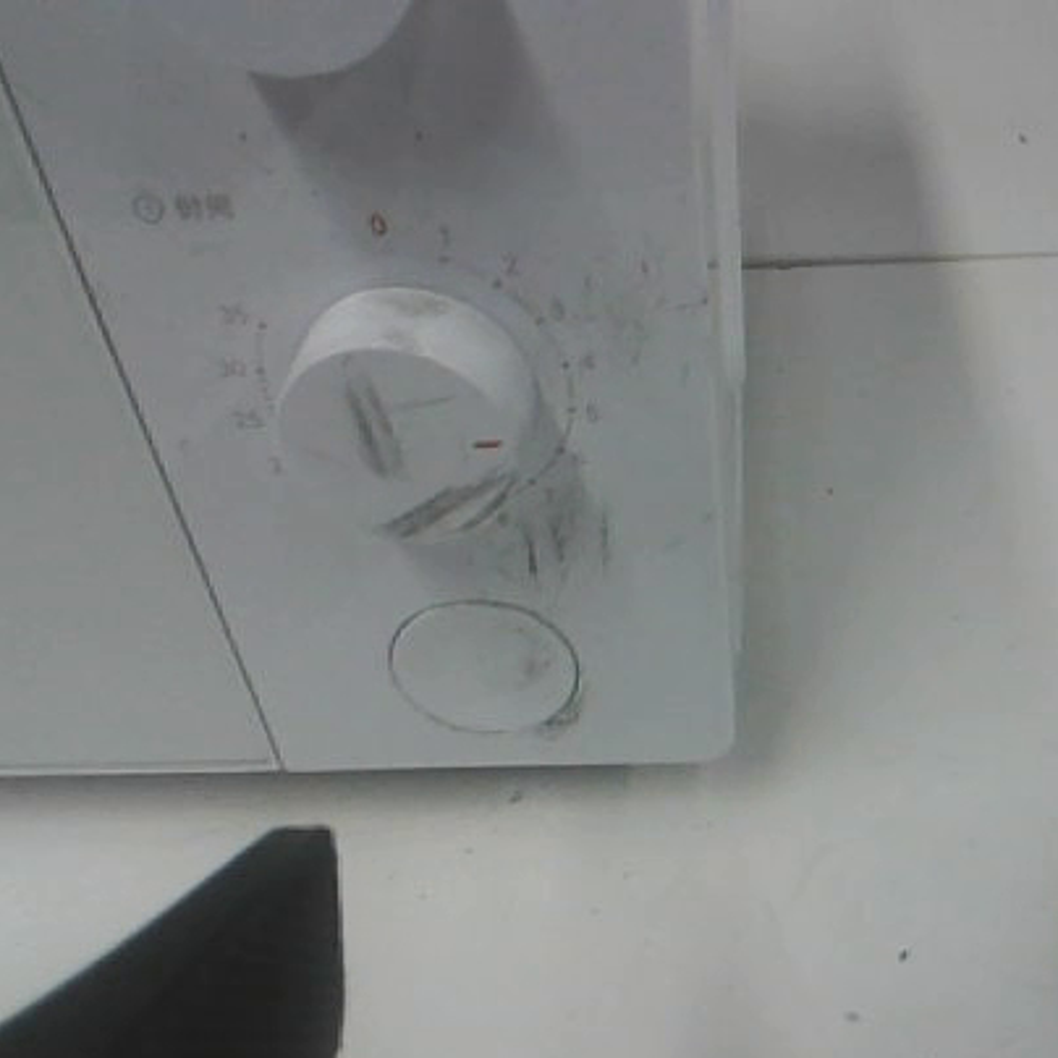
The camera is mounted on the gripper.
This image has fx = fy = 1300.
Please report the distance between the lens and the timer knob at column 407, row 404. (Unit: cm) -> 18.7
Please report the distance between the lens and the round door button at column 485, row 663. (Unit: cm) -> 24.4
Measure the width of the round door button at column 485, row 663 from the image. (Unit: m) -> 0.035
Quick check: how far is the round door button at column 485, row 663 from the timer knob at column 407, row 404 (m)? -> 0.070
